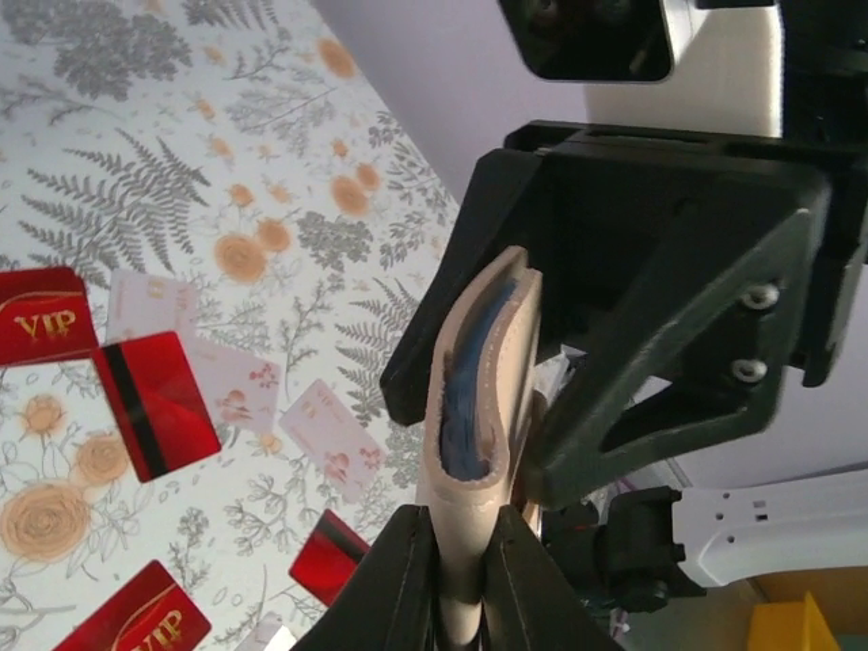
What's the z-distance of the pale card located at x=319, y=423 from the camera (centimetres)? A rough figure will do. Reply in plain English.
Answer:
The estimated depth of the pale card located at x=319, y=423 from the camera is 44 centimetres.
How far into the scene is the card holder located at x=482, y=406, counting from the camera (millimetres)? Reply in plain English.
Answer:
The depth of the card holder located at x=482, y=406 is 87 millimetres.
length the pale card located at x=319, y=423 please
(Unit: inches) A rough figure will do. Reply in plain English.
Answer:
At its longest, the pale card located at x=319, y=423 measures roughly 3 inches.
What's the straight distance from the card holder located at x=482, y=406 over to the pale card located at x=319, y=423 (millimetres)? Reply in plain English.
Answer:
The card holder located at x=482, y=406 and the pale card located at x=319, y=423 sit about 375 millimetres from each other.
